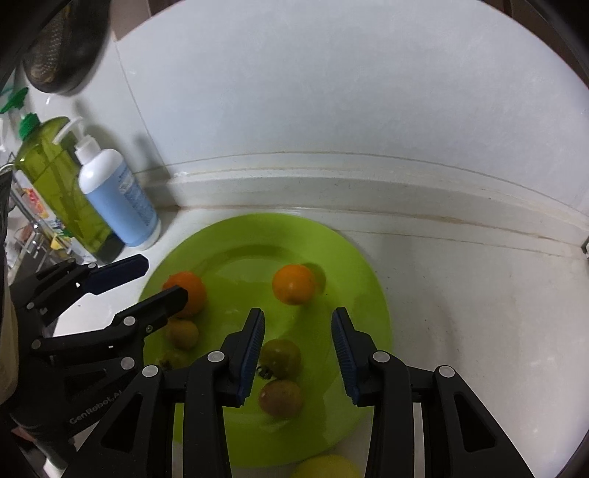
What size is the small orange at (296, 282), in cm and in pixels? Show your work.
Actual size ≈ 3.3 cm
Edge pixels: (279, 300), (310, 269)
Apparent size = √((310 - 279)² + (300 - 269)²) = 44 px
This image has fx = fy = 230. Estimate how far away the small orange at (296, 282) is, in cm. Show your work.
Distance = focal length × actual size / apparent size = 230 × 3.3 / 44 = 17.2 cm
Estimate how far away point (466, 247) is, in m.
0.20
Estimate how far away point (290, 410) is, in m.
0.12
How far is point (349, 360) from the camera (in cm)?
7.8
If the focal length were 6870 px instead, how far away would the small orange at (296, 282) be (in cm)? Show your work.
Distance = focal length × actual size / apparent size = 6870 × 3.3 / 44 = 515.2 cm
